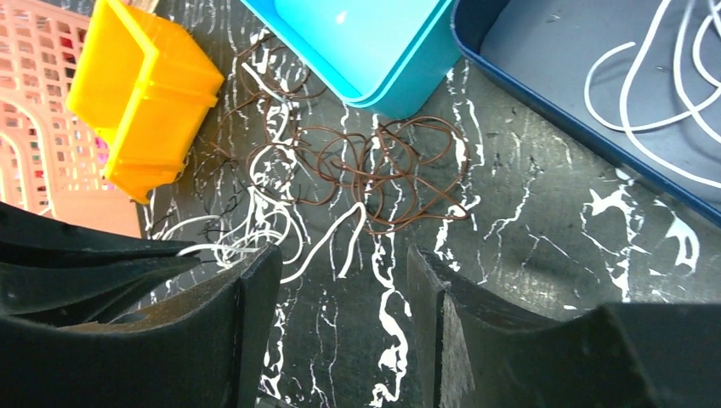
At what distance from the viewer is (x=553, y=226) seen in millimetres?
217

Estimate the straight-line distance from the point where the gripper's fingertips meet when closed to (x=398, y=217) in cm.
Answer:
12.9

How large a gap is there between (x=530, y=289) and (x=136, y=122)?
0.35 m

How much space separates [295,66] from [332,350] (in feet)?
0.81

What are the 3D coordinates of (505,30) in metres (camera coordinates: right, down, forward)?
(0.088, -0.109, 0.224)

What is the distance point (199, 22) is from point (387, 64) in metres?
0.24

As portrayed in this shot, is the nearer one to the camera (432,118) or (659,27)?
(659,27)

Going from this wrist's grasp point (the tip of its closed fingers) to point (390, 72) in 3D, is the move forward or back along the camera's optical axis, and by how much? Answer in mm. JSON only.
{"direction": "forward", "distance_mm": 61}

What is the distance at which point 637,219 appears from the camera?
195 mm

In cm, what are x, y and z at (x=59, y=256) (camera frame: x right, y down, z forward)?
(-15.4, 2.5, 18.6)

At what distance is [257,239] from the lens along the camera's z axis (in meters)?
0.36

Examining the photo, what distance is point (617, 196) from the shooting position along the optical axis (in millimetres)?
199

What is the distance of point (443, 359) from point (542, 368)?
4.2 centimetres

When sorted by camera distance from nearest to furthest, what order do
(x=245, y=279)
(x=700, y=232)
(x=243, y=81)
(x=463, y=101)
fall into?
(x=245, y=279), (x=700, y=232), (x=463, y=101), (x=243, y=81)

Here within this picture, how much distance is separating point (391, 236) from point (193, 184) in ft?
0.83

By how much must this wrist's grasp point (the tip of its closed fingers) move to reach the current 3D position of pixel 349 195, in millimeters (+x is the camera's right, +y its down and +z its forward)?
(-2, -27, 147)

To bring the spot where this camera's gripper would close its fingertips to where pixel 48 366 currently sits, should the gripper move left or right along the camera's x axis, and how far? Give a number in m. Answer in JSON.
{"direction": "left", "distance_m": 0.027}

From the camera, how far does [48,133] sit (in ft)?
1.38

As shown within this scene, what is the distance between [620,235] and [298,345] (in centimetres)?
26.3

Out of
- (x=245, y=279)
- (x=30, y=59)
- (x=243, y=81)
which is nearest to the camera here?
(x=245, y=279)

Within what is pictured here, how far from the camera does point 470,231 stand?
0.800 feet

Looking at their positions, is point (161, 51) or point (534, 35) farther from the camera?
point (161, 51)

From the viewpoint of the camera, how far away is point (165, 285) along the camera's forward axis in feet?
1.48

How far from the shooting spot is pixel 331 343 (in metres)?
0.31

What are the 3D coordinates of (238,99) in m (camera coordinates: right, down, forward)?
(-0.121, -0.106, 0.362)

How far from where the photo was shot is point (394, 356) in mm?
281

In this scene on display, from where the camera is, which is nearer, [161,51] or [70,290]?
[70,290]
